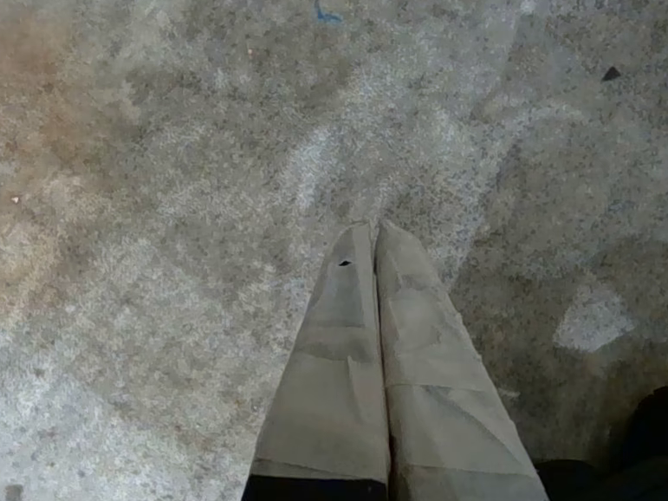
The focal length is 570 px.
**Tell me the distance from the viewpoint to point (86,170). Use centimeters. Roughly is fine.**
About 48 centimeters.

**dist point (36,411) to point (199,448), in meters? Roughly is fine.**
About 0.16 meters apart.

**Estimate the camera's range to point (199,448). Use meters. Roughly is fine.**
Point (199,448) sits about 0.53 meters away.

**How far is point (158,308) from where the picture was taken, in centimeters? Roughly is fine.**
Close to 51 centimeters.

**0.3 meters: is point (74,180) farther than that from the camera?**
Yes.

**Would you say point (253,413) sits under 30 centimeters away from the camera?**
No.

